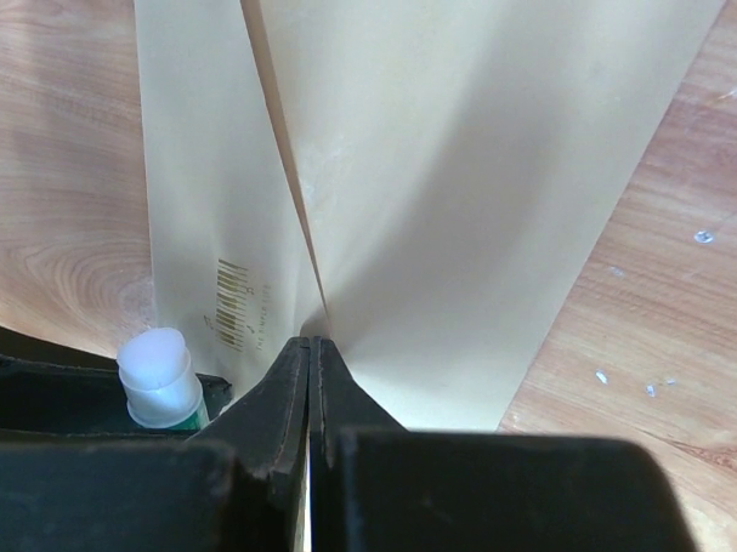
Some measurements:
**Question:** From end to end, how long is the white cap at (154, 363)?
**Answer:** It's 1.0in long.

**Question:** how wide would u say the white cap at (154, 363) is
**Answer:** Maybe 0.7in.

